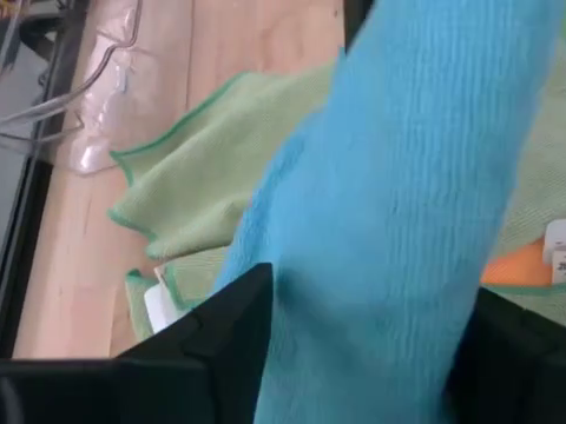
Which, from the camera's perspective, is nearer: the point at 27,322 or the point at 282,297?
the point at 282,297

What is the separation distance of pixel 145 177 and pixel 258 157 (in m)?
0.096

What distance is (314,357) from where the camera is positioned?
0.099 m

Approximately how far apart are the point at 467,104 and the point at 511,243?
165 millimetres

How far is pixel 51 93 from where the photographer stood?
1.538ft

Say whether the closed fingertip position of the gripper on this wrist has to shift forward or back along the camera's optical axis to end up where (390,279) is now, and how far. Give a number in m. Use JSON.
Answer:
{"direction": "back", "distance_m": 0.027}

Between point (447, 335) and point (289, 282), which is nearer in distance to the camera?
point (447, 335)

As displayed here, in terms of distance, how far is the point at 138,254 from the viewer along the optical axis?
0.347m

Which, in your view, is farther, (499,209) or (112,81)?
(112,81)

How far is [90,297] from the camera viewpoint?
1.156ft

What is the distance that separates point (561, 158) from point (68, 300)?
40.6 cm

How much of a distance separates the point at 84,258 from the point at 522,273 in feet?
1.197

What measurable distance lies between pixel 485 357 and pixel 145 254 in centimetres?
31.6

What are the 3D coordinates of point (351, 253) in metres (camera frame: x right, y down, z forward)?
(0.016, 0.010, 0.089)

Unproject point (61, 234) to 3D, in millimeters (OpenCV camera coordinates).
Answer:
(-220, 23, 397)

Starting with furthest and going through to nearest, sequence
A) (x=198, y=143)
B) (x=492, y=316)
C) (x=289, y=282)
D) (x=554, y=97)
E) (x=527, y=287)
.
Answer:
(x=198, y=143) > (x=554, y=97) > (x=527, y=287) > (x=289, y=282) > (x=492, y=316)

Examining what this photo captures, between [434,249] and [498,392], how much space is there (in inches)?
1.12

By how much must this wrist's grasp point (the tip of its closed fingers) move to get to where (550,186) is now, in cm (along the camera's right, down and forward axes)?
(13.5, -3.5, 9.8)

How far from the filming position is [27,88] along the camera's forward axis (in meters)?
0.477

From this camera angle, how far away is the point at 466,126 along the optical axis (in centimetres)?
7.2

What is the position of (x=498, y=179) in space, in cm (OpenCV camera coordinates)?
(4.3, -0.7, 7.3)

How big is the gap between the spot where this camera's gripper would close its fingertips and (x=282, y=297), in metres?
0.019

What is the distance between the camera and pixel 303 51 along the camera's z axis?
35.6cm

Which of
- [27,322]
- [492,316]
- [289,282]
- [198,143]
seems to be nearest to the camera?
[492,316]

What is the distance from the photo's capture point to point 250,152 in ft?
1.046

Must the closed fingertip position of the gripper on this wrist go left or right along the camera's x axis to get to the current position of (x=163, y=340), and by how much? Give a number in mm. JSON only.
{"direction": "left", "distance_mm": 38}

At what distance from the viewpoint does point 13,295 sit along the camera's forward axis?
378 mm
